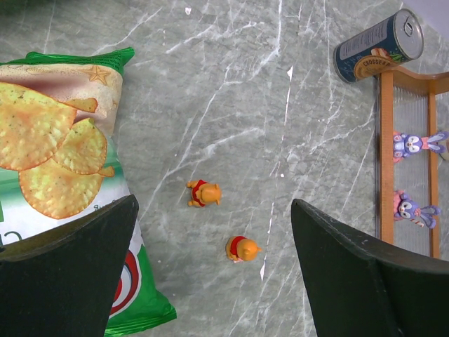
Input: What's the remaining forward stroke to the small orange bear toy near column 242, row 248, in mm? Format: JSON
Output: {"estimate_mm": 54}
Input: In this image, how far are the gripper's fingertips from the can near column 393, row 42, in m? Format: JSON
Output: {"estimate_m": 0.398}
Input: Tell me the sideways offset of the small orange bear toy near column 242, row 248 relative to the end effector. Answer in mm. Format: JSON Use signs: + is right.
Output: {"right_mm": 27}
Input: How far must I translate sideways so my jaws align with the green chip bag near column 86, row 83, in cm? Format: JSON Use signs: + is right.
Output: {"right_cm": -10.4}
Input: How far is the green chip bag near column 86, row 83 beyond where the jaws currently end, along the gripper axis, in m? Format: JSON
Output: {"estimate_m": 0.108}
